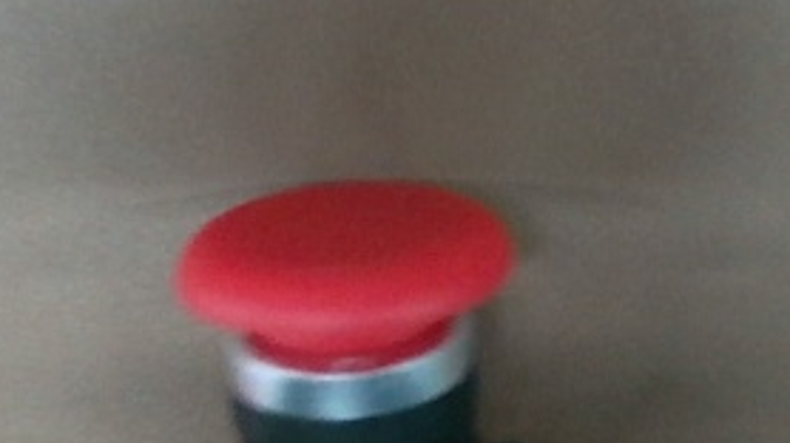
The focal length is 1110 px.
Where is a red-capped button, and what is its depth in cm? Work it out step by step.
Location: (328, 271)
Edges: (177, 275), (507, 275)
Apparent size = 507 - 177 = 330 px
Real size: about 3.8 cm
Depth = focal length * real size / apparent size = 1110 * 3.8 / 330 = 12.8 cm
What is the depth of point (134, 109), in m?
0.14
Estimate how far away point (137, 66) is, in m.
0.14
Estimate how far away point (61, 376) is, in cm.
15.2
